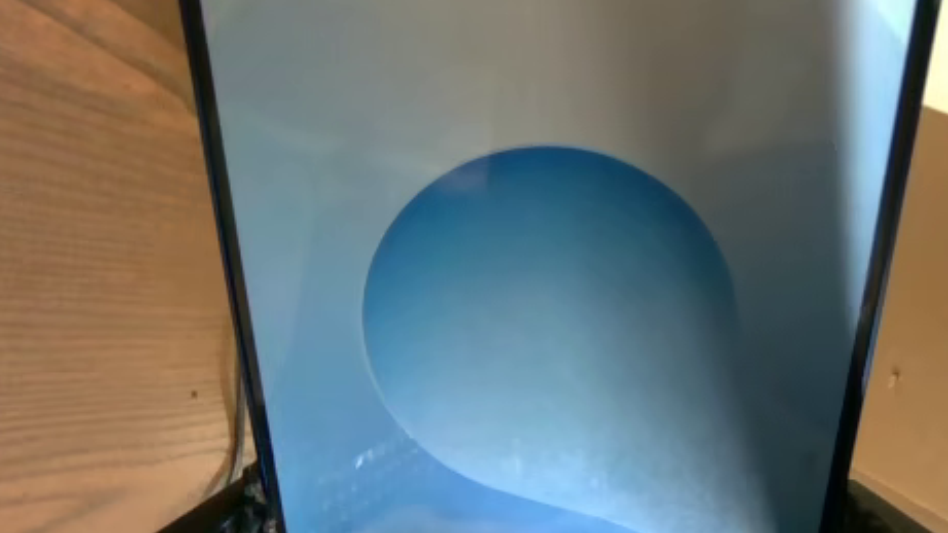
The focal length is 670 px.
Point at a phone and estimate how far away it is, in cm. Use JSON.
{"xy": [560, 116], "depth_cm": 7.3}
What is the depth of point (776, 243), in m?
0.07
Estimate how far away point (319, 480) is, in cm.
9.0
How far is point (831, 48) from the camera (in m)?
0.07
